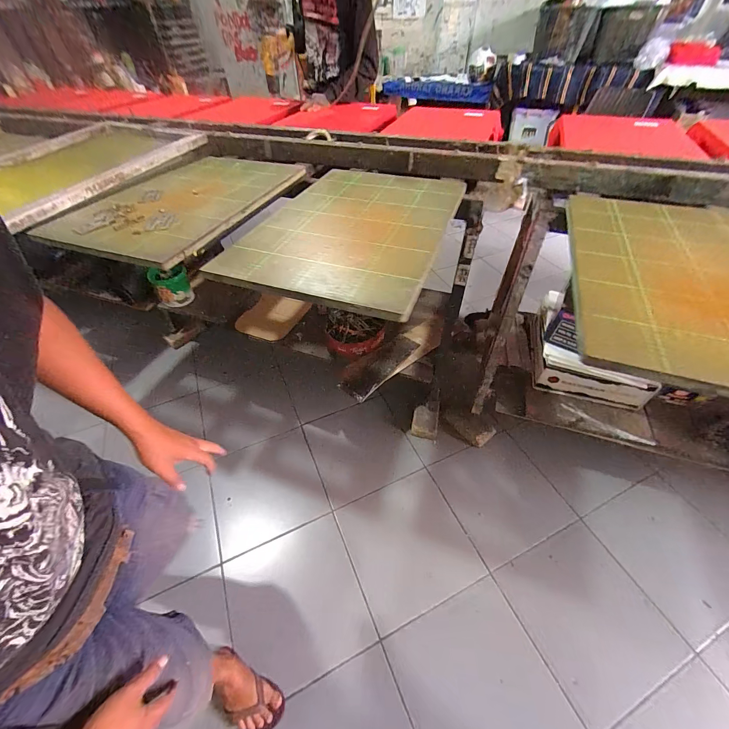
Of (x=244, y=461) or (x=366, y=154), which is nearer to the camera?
(x=366, y=154)

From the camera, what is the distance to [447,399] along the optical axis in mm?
1402

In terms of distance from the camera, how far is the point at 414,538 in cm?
112.6

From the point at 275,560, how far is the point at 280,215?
3.536ft

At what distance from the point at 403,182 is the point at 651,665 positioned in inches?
58.99

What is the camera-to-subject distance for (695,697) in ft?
2.77

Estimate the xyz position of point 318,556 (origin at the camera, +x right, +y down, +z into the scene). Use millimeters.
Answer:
(-159, 659, 1104)

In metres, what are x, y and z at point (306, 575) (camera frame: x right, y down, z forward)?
(-0.191, 0.701, 1.067)

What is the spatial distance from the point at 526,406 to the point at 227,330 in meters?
1.42

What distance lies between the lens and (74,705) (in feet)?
1.29

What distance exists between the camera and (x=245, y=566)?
1.08 metres

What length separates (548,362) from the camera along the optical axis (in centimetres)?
110.8

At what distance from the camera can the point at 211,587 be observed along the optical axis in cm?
103.0

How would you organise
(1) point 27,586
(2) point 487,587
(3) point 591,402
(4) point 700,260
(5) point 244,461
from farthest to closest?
(5) point 244,461 > (3) point 591,402 > (2) point 487,587 > (4) point 700,260 > (1) point 27,586

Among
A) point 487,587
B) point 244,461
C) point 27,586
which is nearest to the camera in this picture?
point 27,586

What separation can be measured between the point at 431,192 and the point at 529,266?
1.212ft

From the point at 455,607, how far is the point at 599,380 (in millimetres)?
877

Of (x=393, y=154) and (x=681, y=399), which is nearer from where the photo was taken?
(x=393, y=154)

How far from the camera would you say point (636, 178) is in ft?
2.60

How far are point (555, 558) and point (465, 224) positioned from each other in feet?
3.71

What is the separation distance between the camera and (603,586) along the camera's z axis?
3.344 feet

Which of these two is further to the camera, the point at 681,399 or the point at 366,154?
the point at 681,399

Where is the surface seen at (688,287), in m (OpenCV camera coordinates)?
(0.568, -0.135, 0.562)
